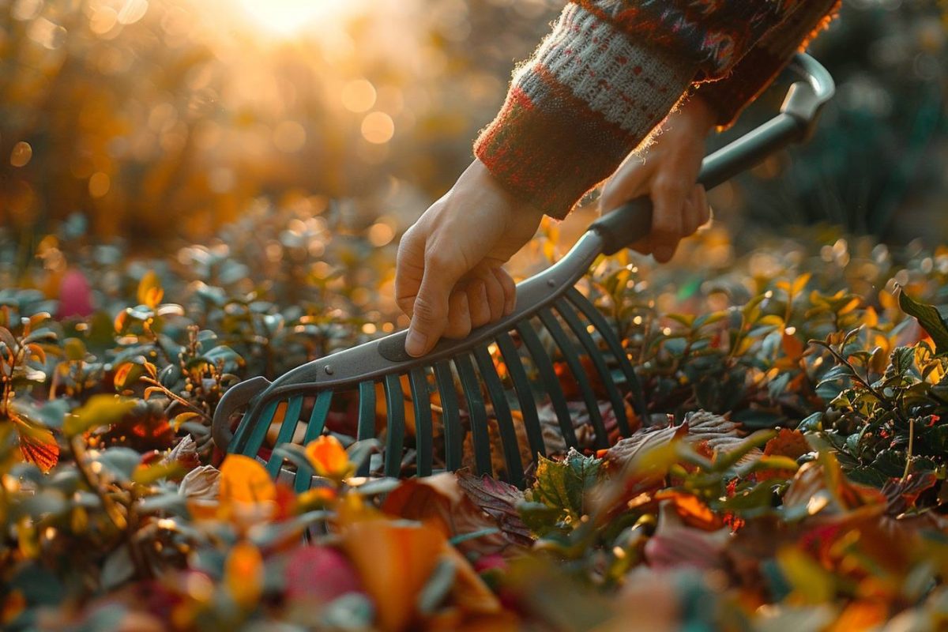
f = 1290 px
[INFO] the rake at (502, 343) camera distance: 99.2 centimetres.
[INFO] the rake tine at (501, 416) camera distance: 95.9 centimetres.
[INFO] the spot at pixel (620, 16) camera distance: 87.2 centimetres.
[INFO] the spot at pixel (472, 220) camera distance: 90.1 centimetres.
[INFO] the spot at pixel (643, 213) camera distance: 110.2 centimetres.
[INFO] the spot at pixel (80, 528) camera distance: 66.5 centimetres.
